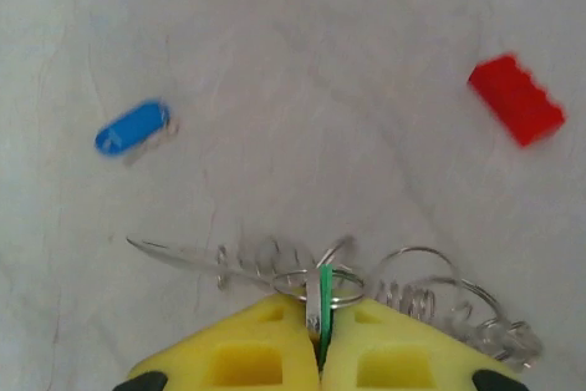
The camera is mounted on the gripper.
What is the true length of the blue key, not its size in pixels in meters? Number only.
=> 0.049
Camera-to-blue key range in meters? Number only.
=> 0.298
